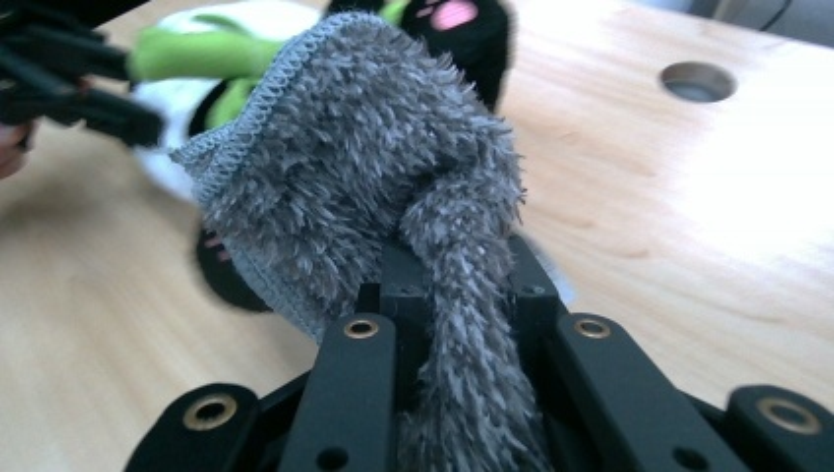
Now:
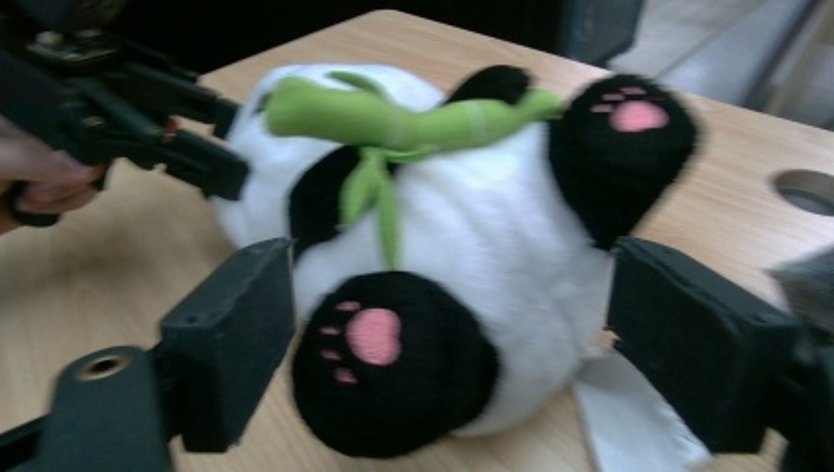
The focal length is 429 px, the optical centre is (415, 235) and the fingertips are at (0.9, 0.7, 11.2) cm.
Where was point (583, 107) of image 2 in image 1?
[411, 13]
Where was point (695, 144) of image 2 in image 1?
[508, 31]
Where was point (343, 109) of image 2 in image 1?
[201, 48]
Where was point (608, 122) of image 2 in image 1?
[430, 24]
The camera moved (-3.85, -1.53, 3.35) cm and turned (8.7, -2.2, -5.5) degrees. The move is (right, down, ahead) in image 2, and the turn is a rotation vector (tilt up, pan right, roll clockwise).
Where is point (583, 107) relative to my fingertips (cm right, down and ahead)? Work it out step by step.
In image 1: (411, 13)
Lens distortion: small
Without the rotation = (411, 13) rotated by (-8.7, 2.2, 5.5) degrees = (444, 91)
Disparity in x = 444 - 583 = -139 px
Pixels from centre = 444 - 415 = 29 px
Depth = (focal length * move right - pixels from centre * move ahead) / disparity = (429 * (-3.85) - 29 * 3.35) / (-139) = (-1651.65 - 97.15) / (-139) = -1748.8 / (-139) = 12.6 cm
Right of the camera = (x - centre x) * depth / focal length = (583 - 415) * 12.6 / 429 = 4.9 cm
Down from the camera = (y - centre y) * depth / focal length = (107 - 235) * 12.6 / 429 = -3.8 cm
From the fingertips = (right, down, depth) - fingertips = (4.9, -3.8, 12.6) - (0.9, 0.7, 11.2) = (4.0, -4.5, 1.4) cm
Between the fingers? no
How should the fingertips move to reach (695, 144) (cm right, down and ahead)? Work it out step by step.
In image 1: (508, 31)
Lens distortion: small
Without the rotation = (508, 31) rotated by (-8.7, 2.2, 5.5) degrees = (535, 114)
Disparity in x = 535 - 695 = -160 px
Pixels from centre = 535 - 415 = 120 px
Depth = (focal length * move right - pixels from centre * move ahead) / disparity = (429 * (-3.85) - 120 * 3.35) / (-160) = (-1651.65 - 402) / (-160) = -2053.65 / (-160) = 12.8 cm
Right of the camera = (x - centre x) * depth / focal length = (695 - 415) * 12.8 / 429 = 8.4 cm
Down from the camera = (y - centre y) * depth / focal length = (144 - 235) * 12.8 / 429 = -2.7 cm
From the fingertips = (right, down, depth) - fingertips = (8.4, -2.7, 12.8) - (0.9, 0.7, 11.2) = (7.5, -3.4, 1.6) cm
Between the fingers? no
